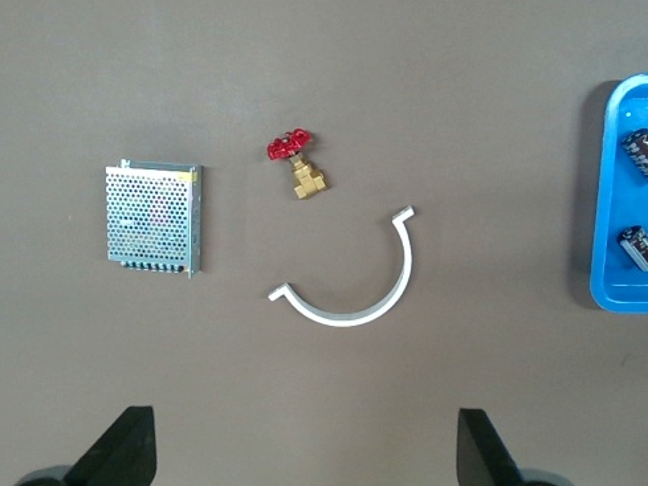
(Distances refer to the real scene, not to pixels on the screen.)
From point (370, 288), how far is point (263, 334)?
0.148 m

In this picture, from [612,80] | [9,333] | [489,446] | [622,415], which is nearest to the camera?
[489,446]

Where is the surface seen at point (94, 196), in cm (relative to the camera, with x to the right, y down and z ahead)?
(-27.8, -5.6, 62.9)

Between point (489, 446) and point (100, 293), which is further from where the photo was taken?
point (100, 293)

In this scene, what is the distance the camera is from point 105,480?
12.1 cm

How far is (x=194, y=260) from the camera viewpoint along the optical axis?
2.005 feet

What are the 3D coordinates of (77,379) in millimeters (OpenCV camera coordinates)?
(-325, 180, 682)

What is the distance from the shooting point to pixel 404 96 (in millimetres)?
575

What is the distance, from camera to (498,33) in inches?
21.80

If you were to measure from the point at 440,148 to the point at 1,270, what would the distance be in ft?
1.856

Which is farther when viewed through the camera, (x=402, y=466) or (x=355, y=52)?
(x=402, y=466)

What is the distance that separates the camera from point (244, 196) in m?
0.614

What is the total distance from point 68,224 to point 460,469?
2.014 ft

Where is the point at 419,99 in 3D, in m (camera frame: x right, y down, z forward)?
(0.108, -0.161, 0.575)

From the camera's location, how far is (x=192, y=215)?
1.944ft

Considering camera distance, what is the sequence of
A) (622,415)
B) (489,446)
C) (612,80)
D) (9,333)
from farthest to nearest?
(9,333) → (622,415) → (612,80) → (489,446)

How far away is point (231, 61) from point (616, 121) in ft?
1.397

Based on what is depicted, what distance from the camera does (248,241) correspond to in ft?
2.050

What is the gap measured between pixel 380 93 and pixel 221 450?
1.644 ft

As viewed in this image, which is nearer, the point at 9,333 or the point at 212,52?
the point at 212,52

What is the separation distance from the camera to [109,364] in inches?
26.52

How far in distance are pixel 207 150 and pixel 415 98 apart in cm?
24.7

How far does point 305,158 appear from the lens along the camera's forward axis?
0.598 m
